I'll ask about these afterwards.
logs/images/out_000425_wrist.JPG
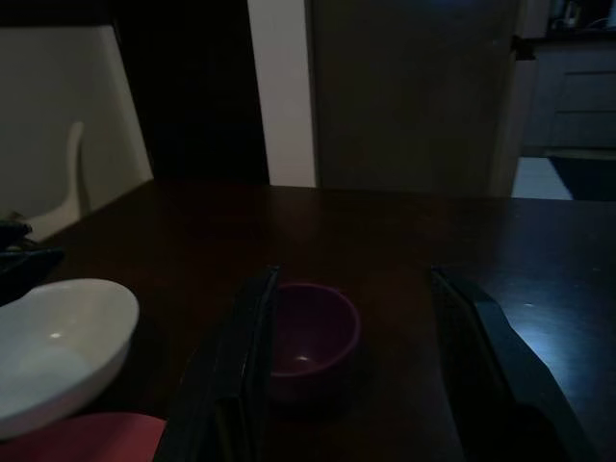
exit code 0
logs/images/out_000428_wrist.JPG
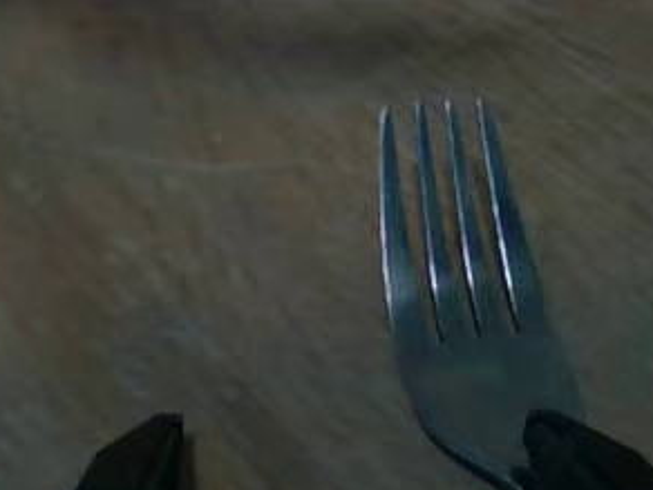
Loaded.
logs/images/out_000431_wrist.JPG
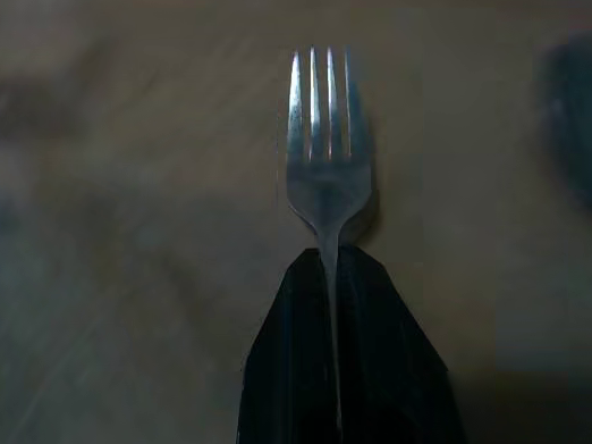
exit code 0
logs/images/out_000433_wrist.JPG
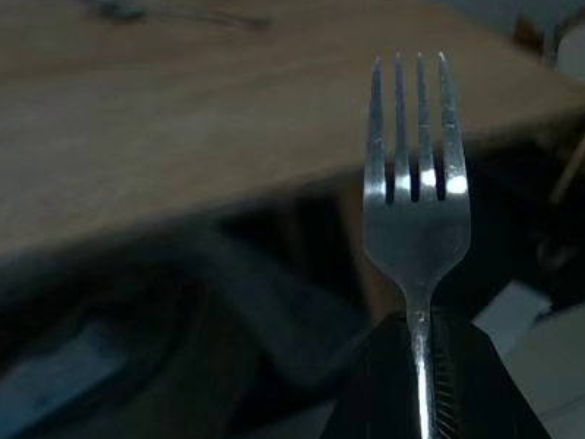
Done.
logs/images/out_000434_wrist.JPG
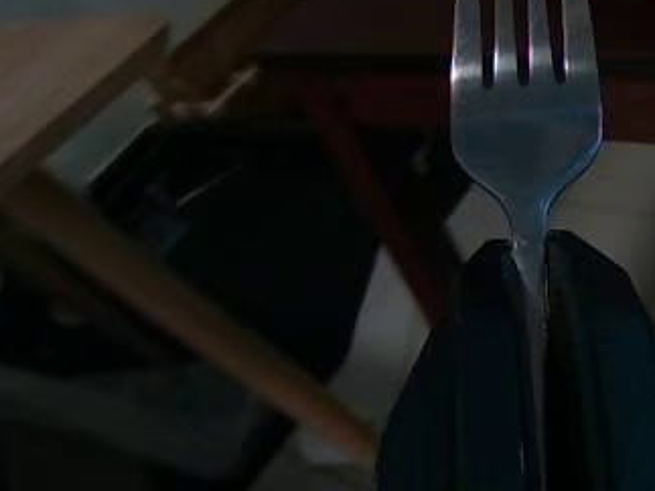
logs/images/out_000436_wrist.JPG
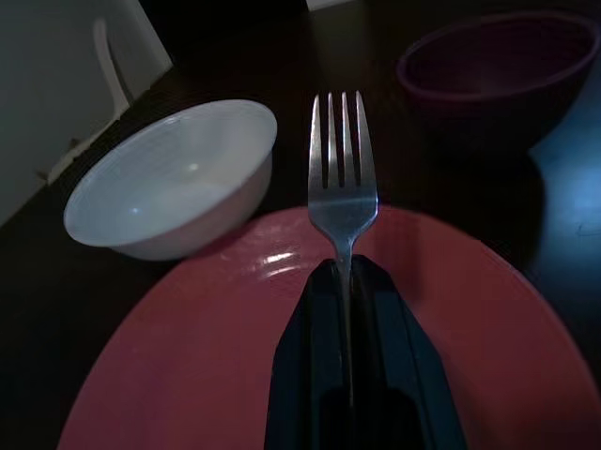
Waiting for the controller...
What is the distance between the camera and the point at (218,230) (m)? 0.213 m
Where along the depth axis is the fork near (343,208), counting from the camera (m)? 0.119 m
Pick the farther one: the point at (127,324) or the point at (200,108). the point at (200,108)
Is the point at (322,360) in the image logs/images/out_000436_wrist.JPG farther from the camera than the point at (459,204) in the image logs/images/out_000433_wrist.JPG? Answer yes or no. no
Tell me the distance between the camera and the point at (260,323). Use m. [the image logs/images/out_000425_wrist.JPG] 0.080 m
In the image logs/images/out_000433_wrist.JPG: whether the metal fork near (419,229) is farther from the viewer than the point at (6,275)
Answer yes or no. no
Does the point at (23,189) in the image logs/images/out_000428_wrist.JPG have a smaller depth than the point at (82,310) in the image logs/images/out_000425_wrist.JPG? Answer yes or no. yes
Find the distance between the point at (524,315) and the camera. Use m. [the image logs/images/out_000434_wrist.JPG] 0.084 m
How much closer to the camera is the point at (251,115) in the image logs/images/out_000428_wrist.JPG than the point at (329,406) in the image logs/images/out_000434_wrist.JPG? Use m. 0.716 m
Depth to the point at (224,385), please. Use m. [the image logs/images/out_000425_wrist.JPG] 0.066 m
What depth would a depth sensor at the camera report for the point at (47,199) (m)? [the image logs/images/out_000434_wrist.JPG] 0.669 m
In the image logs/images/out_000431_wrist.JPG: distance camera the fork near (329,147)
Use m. 0.124 m
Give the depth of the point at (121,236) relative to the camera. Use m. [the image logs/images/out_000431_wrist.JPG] 0.126 m
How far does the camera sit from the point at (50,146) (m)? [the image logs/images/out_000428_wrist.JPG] 0.136 m
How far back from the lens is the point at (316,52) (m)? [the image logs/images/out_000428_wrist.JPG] 0.155 m
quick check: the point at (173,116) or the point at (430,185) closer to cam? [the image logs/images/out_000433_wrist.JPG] the point at (430,185)
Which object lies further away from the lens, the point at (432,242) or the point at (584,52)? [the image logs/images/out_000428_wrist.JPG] the point at (584,52)
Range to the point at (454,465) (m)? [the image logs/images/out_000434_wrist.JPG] 0.070 m
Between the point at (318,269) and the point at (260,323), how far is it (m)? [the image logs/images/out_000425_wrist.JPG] 0.369 m
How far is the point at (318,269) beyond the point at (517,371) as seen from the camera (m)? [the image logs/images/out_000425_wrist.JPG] 0.378 m
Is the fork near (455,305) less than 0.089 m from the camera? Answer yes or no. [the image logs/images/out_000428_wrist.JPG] no
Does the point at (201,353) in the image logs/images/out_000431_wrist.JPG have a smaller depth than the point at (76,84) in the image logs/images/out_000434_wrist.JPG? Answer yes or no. yes
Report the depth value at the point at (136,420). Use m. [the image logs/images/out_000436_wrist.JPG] 0.165 m
